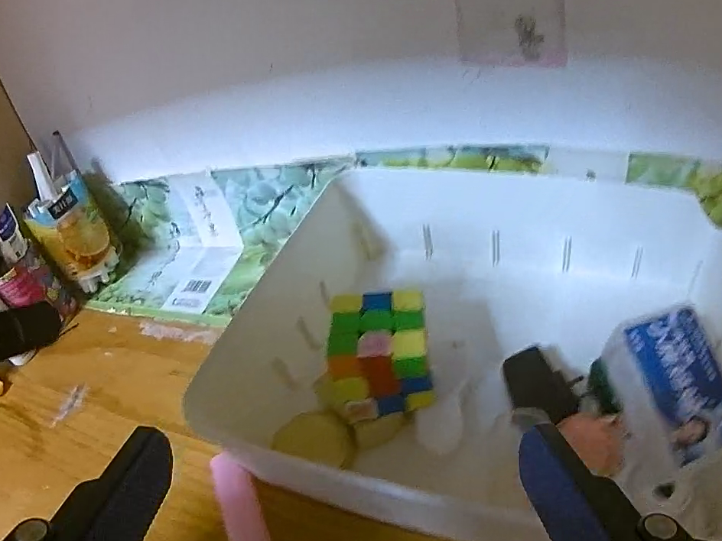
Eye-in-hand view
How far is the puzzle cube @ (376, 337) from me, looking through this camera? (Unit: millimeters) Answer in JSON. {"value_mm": 258}
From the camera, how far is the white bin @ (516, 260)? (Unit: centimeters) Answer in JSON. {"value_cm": 37.1}
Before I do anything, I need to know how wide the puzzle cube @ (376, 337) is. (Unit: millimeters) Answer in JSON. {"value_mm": 53}
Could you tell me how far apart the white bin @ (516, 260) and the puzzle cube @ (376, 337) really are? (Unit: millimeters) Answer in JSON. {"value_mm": 175}
